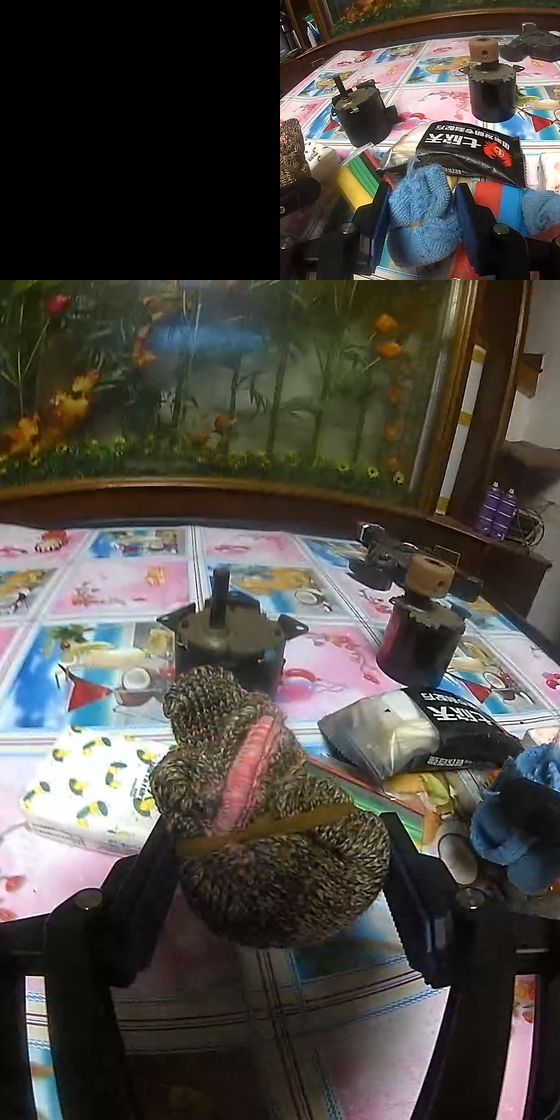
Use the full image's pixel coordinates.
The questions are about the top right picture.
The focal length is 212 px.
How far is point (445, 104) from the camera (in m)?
0.30
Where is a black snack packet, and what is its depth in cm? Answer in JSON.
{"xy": [470, 153], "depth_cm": 16.0}
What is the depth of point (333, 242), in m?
0.07
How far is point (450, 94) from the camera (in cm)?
31.6
